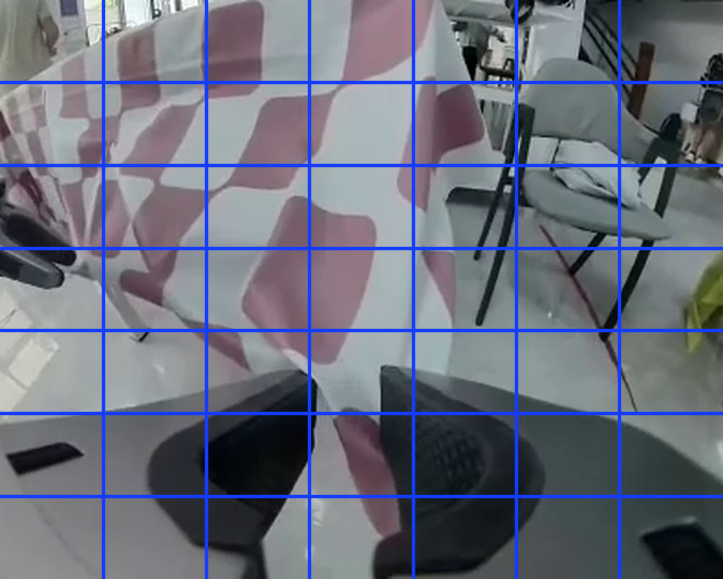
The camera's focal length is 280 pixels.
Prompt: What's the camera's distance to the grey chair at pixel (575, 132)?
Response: ~691 millimeters

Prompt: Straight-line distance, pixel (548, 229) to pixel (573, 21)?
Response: ~981 millimeters

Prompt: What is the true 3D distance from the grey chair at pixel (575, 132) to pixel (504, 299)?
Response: ~628 millimeters

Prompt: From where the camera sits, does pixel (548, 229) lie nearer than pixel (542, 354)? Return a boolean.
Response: false

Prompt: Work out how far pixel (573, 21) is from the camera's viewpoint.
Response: ~629 millimeters

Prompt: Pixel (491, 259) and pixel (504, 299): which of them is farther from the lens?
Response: pixel (491, 259)

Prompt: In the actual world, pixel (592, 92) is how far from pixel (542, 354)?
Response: ~861 millimeters

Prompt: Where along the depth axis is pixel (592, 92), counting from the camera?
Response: ~599 millimeters

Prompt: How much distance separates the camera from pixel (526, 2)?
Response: ~621 millimeters

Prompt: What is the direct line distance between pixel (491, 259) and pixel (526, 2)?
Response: ~1075 millimeters

